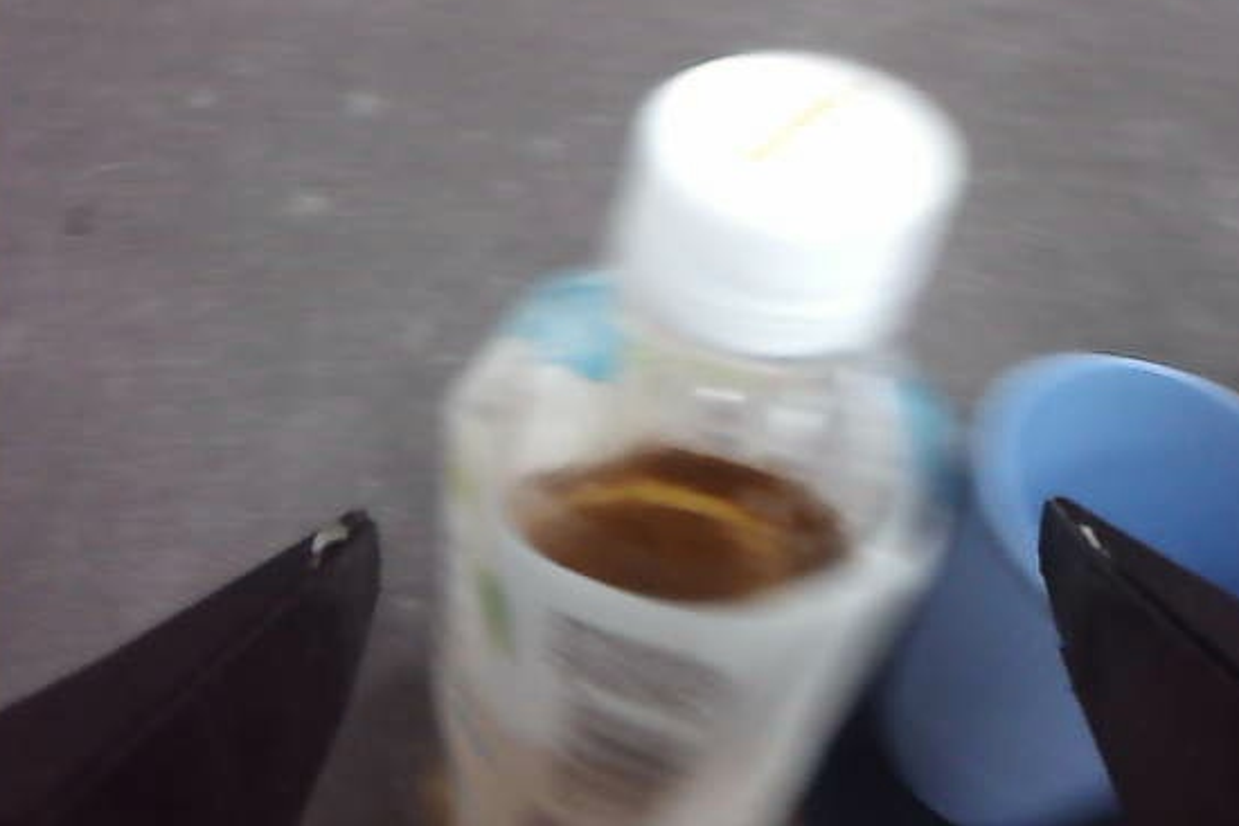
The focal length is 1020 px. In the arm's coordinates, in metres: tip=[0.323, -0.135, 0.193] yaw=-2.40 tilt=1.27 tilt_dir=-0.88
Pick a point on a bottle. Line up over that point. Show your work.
Bottle: pixel (699, 514)
Going straight down, the gripper lands at: (721, 535)
Gap right in the picture ≈ -0.003 m
Gap up in the picture ≈ 0.001 m
Picture right, in the arm's axes = (cos(yaw), sin(yaw)) = (cos(-2.40), sin(-2.40)) = (-0.737, -0.675)
Picture up, in the arm's axes = (-sin(yaw), cos(yaw)) = (0.675, -0.737)
Move = gap right * picture right + gap up * picture up = -0.003 * (-0.737, -0.675) + 0.001 * (0.675, -0.737) = (0.003, 0.001) m
New position = tip + move = (0.323, -0.135) + (0.003, 0.001) = (0.326, -0.134) m
Length of the move = sqrt(0.003^2 + 0.001^2) = 0.003 m
Lined up to begin with (within 0.02 m)? 0.003 < 0.02, so yes
